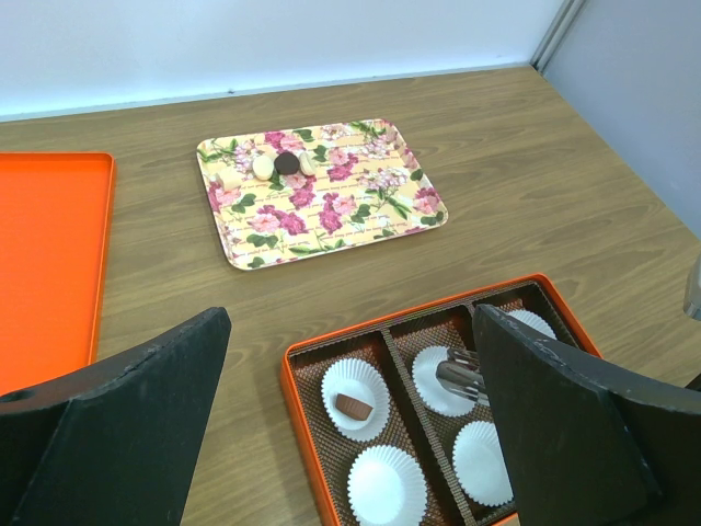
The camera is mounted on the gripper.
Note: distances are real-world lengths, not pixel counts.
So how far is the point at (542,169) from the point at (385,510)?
0.565 metres

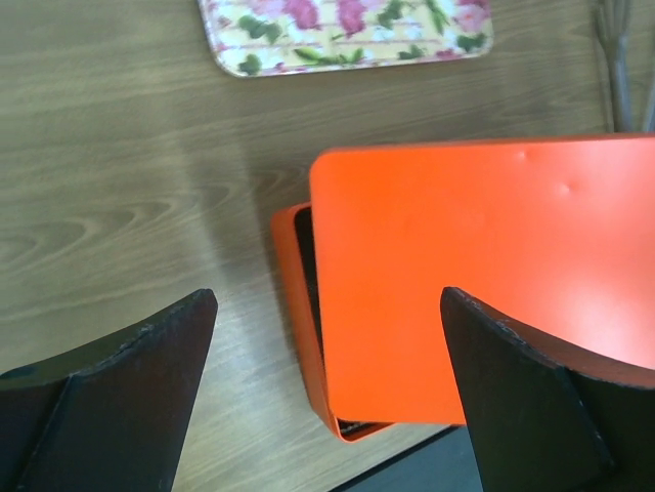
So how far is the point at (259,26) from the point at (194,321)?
0.309 metres

